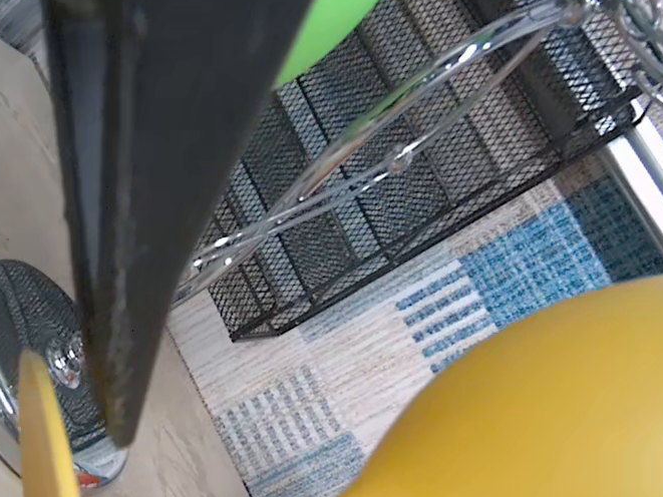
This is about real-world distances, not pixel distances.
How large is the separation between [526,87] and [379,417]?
0.900 ft

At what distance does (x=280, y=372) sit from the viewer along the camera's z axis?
670 millimetres

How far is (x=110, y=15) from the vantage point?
2.75 inches

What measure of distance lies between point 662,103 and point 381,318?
0.800 feet

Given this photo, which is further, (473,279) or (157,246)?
(473,279)

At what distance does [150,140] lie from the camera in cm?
7.5

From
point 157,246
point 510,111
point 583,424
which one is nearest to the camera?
point 157,246

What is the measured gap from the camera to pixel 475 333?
65.9 centimetres

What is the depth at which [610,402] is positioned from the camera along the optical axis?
0.138 m

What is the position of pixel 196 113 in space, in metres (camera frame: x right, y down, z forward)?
(-0.015, -0.014, 0.076)

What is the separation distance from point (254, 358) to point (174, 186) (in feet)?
1.982

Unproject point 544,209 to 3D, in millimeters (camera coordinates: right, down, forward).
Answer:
(160, -23, 661)

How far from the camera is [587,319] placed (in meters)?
0.154

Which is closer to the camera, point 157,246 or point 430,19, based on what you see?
point 157,246

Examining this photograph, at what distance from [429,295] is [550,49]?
0.630 feet

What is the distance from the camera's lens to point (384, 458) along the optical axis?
0.141 meters

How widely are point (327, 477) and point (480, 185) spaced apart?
27.1cm

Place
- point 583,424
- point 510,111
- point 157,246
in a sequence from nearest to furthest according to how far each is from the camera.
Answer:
point 157,246 → point 583,424 → point 510,111

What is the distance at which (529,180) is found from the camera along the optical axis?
61.4 centimetres

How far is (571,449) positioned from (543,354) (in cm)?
2.0

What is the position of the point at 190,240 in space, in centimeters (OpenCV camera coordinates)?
(-1.8, -0.1, 8.8)

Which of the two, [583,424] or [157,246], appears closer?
[157,246]

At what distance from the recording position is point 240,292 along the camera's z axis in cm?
64.6
